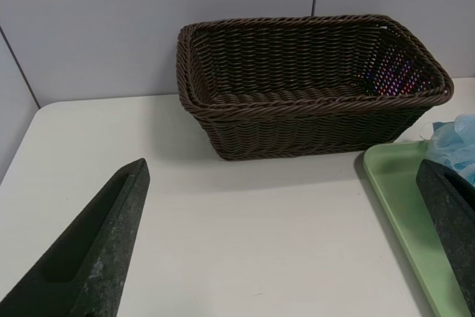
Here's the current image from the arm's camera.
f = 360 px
> What's the biggest dimension of the brown basket @ [305, 85]?
approx. 0.295 metres
